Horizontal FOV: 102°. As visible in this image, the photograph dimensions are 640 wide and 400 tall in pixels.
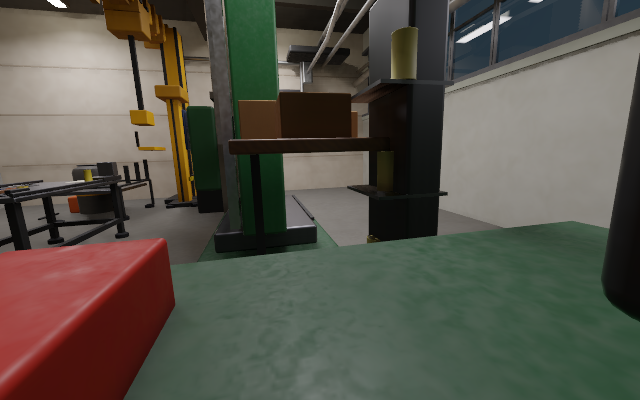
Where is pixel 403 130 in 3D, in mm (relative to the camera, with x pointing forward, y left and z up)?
(1075, -342, 285)

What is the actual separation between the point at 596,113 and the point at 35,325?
388.7 cm

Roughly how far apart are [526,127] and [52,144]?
9.79 meters

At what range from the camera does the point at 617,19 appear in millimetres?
2351

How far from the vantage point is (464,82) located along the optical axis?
410.4cm

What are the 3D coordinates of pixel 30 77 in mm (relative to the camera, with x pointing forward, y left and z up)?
(6213, 6856, 2901)

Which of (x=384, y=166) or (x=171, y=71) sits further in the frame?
(x=171, y=71)

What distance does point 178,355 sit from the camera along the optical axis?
0.33 meters

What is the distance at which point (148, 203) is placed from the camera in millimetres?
6430

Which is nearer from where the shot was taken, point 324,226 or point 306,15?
point 324,226

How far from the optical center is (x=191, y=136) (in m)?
3.98

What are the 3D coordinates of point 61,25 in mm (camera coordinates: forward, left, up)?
(6183, 6092, 4113)

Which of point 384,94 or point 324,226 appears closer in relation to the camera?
point 384,94

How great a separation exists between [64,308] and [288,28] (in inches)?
338.04

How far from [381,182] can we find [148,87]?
783.0 centimetres

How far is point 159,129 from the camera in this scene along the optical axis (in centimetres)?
699.3

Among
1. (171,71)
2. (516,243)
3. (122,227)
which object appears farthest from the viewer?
(171,71)

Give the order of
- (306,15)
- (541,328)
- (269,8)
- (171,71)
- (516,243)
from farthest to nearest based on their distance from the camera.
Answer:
(306,15)
(171,71)
(269,8)
(516,243)
(541,328)

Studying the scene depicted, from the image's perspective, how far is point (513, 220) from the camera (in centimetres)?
350.2

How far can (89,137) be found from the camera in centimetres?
667.2

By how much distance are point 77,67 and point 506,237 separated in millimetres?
9153

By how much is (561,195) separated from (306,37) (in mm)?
7111

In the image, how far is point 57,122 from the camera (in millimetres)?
6473
